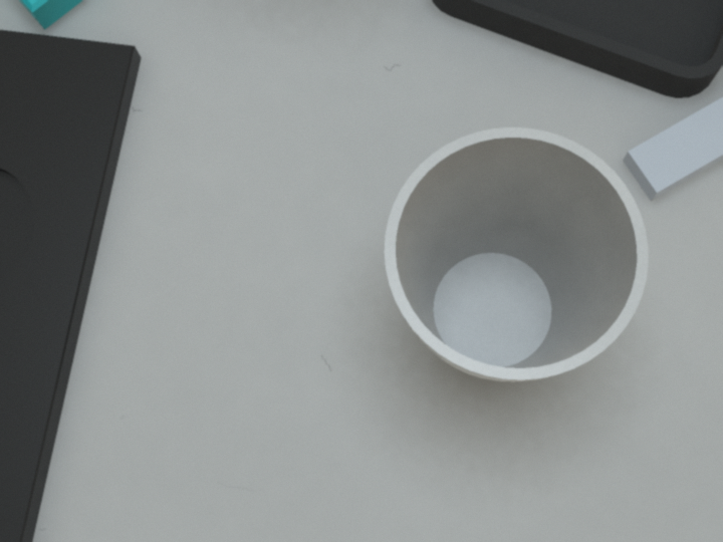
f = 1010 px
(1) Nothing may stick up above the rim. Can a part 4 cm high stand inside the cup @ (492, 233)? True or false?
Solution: true
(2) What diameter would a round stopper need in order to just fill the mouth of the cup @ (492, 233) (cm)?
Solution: 5
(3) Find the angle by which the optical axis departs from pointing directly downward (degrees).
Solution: 15
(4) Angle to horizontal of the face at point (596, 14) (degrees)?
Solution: 0
